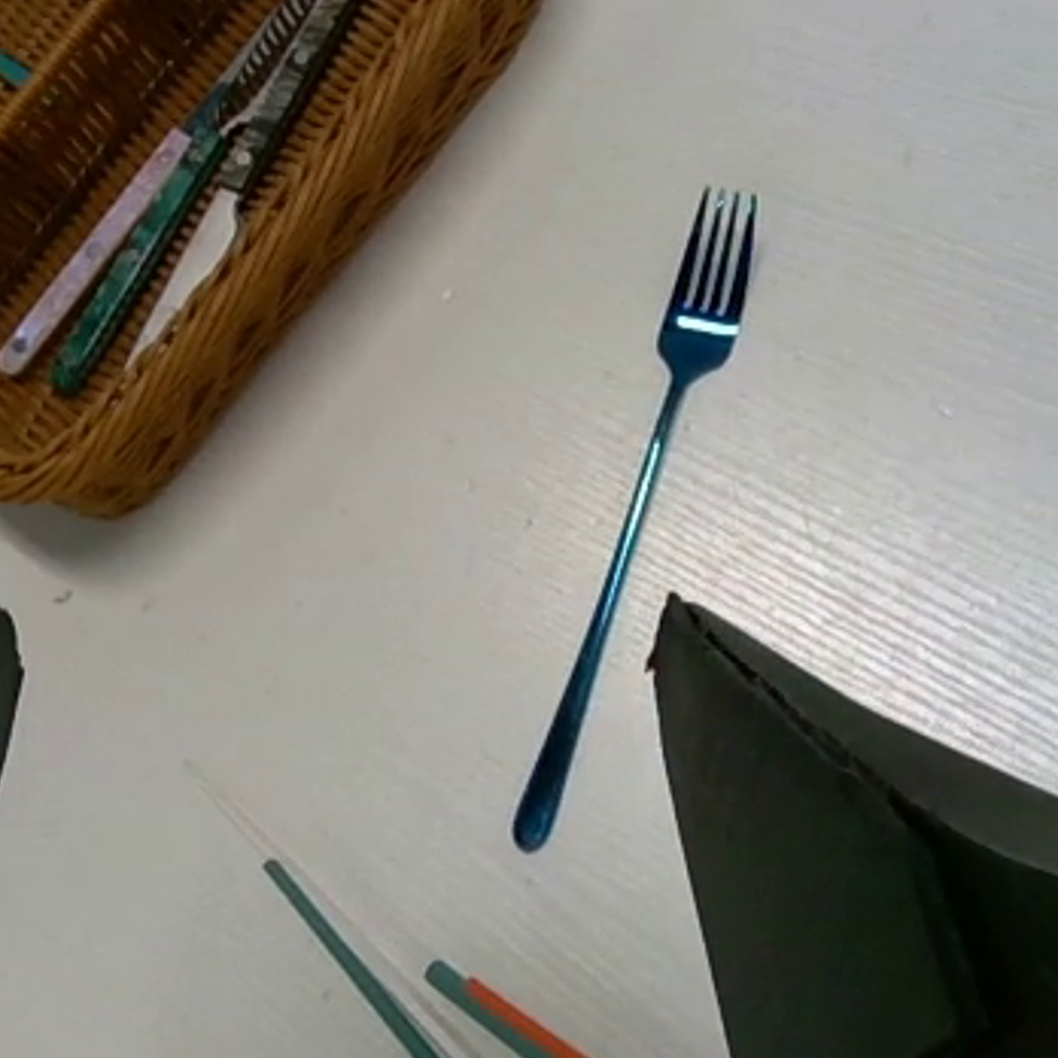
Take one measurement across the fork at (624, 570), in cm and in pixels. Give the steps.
Actual size ≈ 21.9 cm
Endpoints: (539, 845), (741, 195)
Size in the image = √((741 - 539)² + (845 - 195)²) = 681 px
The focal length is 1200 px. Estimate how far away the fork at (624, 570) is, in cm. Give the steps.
Distance from the camera = focal length · actual size / size in the image = 1200 · 21.9 / 681 = 38.6 cm
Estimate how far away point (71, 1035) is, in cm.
38.5
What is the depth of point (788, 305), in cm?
38.0
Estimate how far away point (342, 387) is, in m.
0.424
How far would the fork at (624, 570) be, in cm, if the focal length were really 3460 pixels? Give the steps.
Distance from the camera = focal length · actual size / size in the image = 3460 · 21.9 / 681 = 111.3 cm
